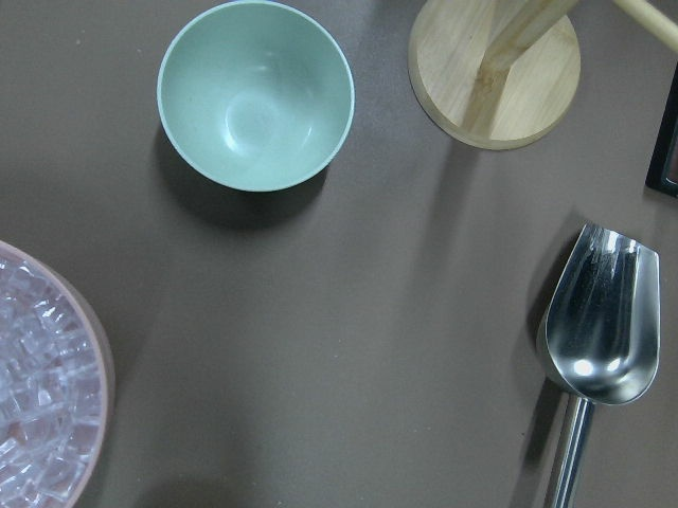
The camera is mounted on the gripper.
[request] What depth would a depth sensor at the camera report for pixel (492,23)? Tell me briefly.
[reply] It's roughly 0.410 metres from the lens.
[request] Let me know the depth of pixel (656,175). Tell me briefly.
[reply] About 0.423 metres from the camera.
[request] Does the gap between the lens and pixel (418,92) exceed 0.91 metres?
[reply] No.
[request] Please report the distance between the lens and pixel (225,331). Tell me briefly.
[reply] 0.379 metres.
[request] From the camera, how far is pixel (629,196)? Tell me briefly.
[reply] Depth: 0.426 metres.
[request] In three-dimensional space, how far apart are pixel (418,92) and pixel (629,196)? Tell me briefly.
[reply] It comes to 0.206 metres.
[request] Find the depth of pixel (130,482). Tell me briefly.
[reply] I'd say 0.364 metres.
